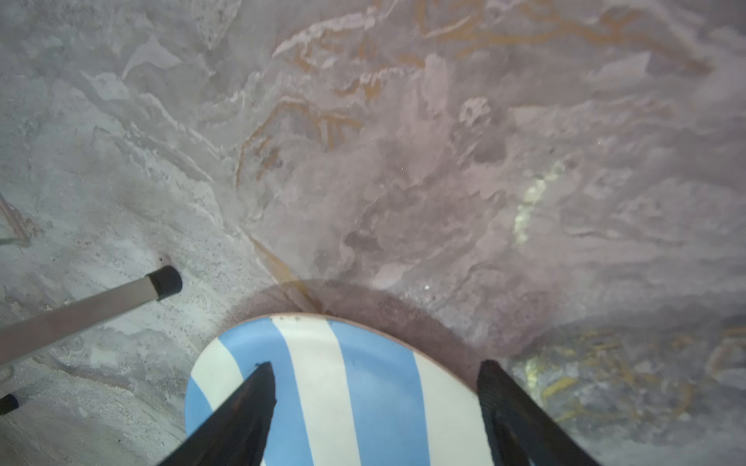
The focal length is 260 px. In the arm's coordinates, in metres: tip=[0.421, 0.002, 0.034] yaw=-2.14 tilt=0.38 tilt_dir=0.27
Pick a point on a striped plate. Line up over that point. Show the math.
Striped plate: pixel (371, 405)
Going straight down, the gripper lands at: (385, 349)
Gap right in the picture ≈ -0.007 m
Gap up in the picture ≈ -0.030 m
Picture right, in the arm's axes = (cos(yaw), sin(yaw)) = (cos(-2.14), sin(-2.14)) = (-0.539, -0.842)
Picture up, in the arm's axes = (-sin(yaw), cos(yaw)) = (0.842, -0.539)
Move = gap right · picture right + gap up · picture up = -0.007 · (-0.539, -0.842) + (-0.030) · (0.842, -0.539) = (-0.021, 0.022) m
Target = tip + move = (0.421, 0.002) + (-0.021, 0.022) = (0.400, 0.024) m
Length of the move = √((-0.021)² + 0.022²) = 0.030 m
Lined up already (within 0.02 m)? 0.030 ≥ 0.02, so no
